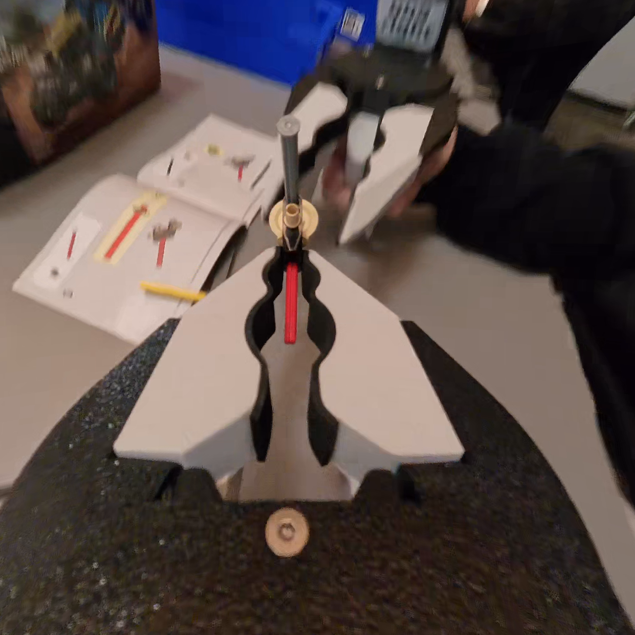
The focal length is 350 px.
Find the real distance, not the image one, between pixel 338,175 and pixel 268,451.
18.7 cm
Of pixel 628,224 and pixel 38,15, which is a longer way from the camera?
Pixel 628,224
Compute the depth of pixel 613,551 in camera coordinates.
21.9 cm
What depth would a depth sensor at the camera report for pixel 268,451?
19.3 cm
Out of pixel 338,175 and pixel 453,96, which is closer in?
Pixel 453,96
